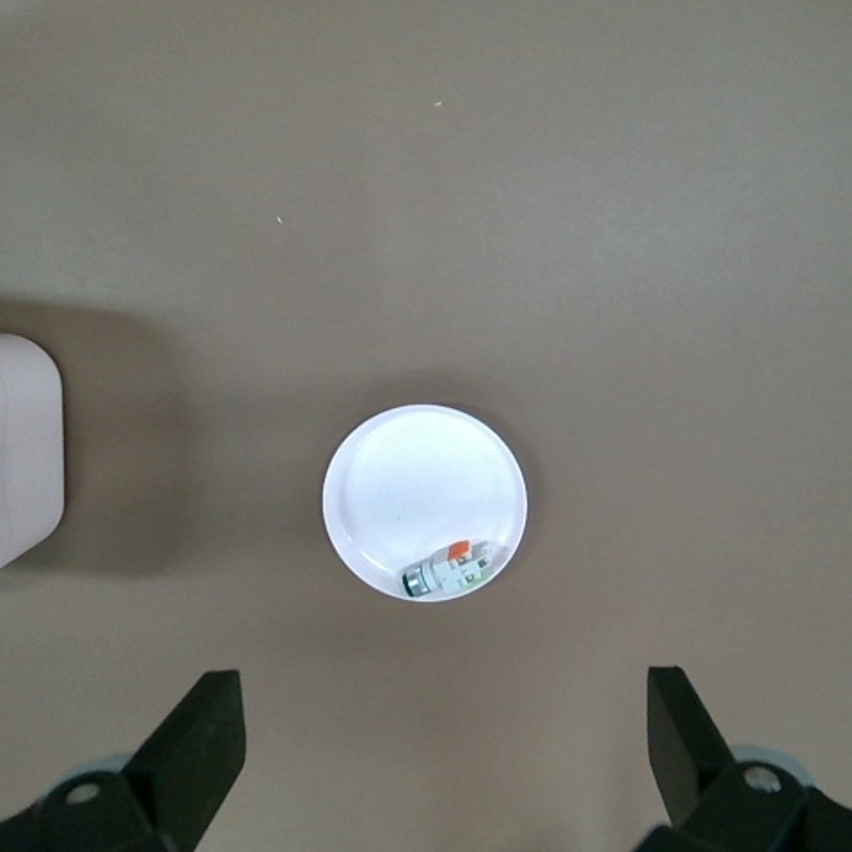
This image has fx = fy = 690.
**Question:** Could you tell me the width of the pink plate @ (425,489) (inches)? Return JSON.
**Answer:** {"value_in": 7.3}

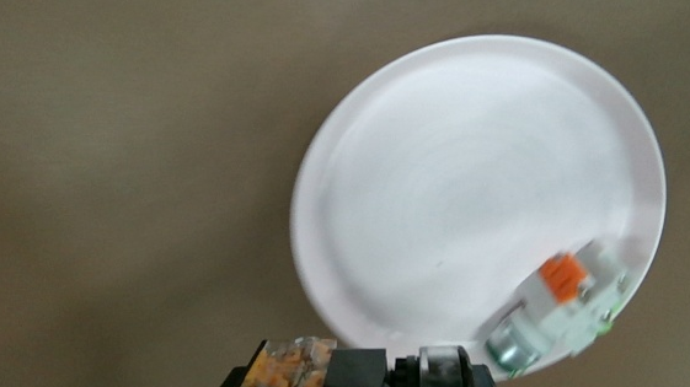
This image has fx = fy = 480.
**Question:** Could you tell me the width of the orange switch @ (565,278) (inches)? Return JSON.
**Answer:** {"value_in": 0.8}

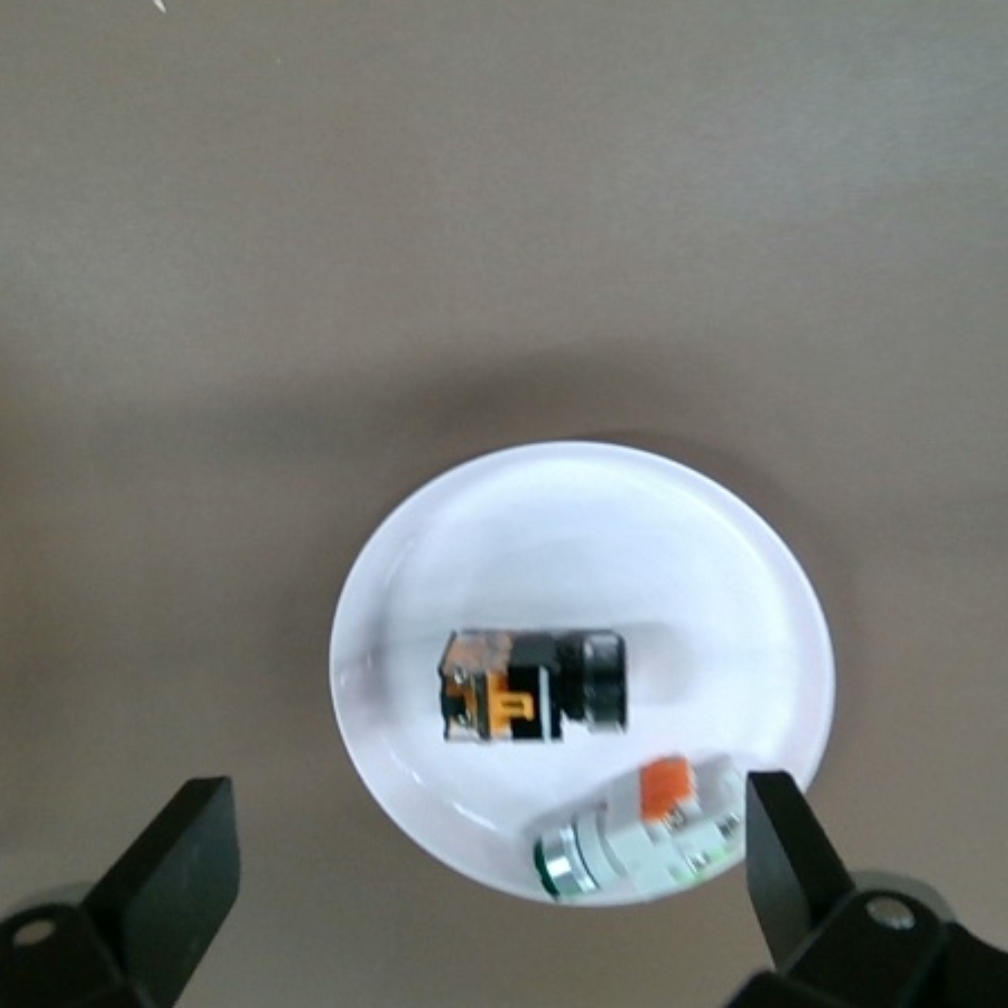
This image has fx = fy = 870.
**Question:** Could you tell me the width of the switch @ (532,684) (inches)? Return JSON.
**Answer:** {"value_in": 1.5}

